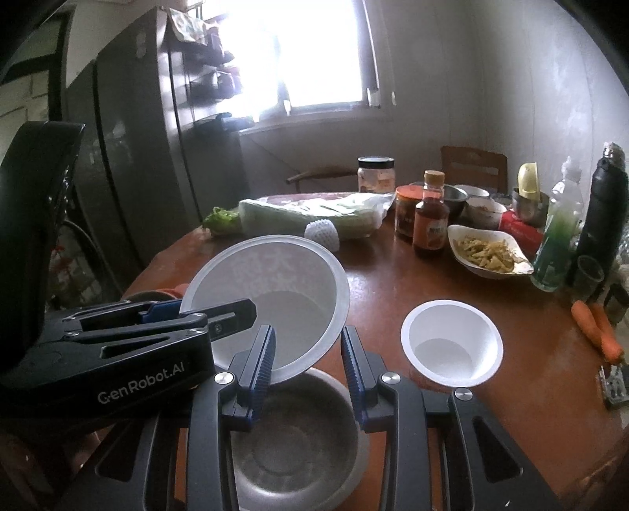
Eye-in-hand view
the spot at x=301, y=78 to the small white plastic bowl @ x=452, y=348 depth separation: 910 mm.
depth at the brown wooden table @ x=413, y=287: 344 mm.
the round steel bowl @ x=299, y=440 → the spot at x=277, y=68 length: 1660 mm.
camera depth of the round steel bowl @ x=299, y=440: 181 mm.
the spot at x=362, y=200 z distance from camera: 439 mm.
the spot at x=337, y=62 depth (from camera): 1054 mm.
